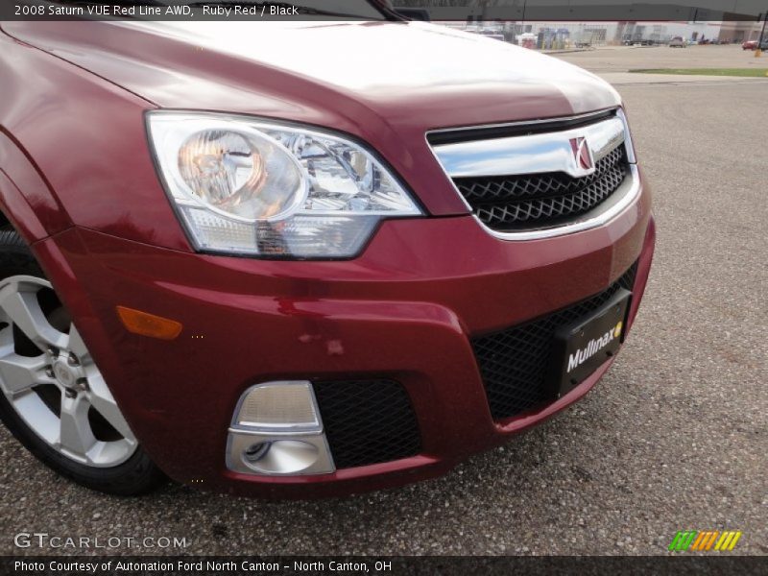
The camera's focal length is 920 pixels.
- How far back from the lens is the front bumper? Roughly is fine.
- 1.9 meters
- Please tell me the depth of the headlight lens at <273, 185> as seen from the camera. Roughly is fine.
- 1.9 meters
